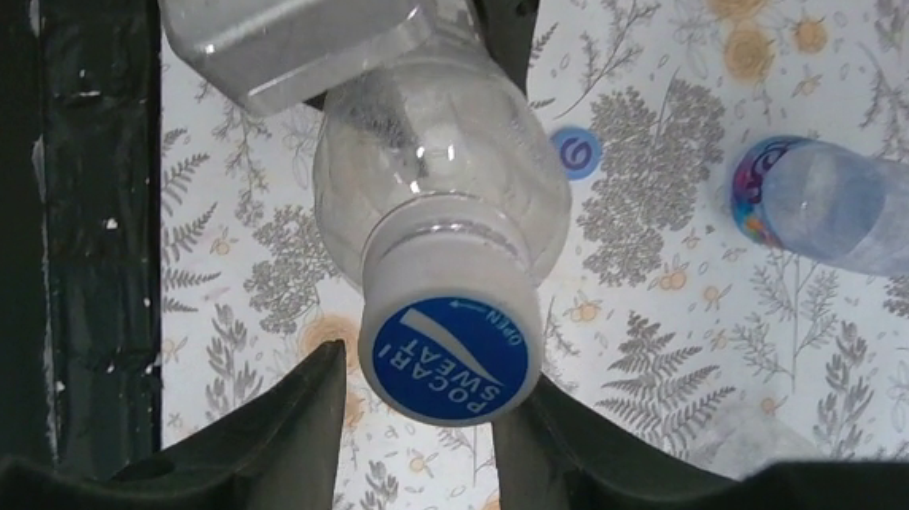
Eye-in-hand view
Suppose you trimmed away the left half of the picture. Would most of the bottle @ <823, 202> remain?
Yes.
If the bottle @ <823, 202> were nudged toward the picture's centre line, which way would it travel, right or left?
Left.
